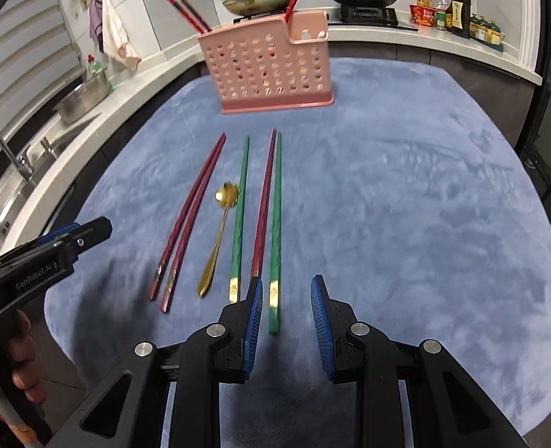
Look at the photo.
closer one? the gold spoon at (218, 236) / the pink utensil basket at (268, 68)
gold spoon
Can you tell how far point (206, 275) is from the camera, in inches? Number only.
7.8
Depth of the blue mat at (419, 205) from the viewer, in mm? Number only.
195
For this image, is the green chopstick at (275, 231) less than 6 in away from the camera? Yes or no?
no
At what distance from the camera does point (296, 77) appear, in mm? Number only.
297
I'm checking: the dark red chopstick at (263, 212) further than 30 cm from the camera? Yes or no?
no
